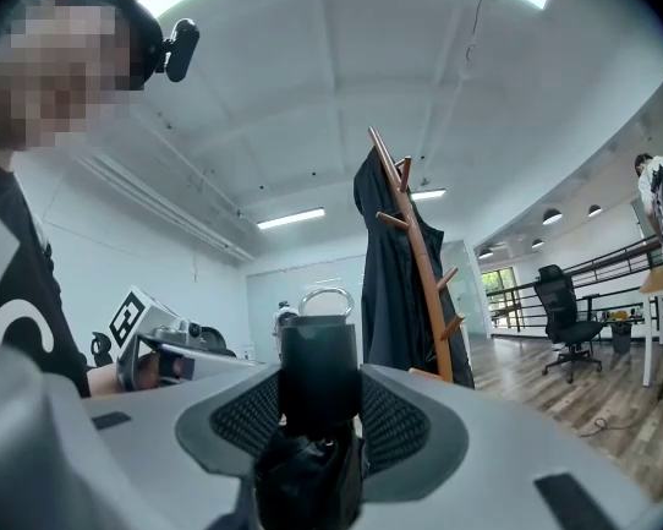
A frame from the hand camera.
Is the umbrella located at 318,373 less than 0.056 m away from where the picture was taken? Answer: no
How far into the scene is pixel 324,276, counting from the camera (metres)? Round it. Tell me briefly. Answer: It's 4.0 m away.
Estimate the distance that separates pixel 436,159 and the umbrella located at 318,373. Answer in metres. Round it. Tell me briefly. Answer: Approximately 4.3 m.
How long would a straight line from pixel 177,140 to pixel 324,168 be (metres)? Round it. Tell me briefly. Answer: Around 2.5 m, point to point.
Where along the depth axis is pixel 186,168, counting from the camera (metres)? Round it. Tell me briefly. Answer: About 2.3 m.
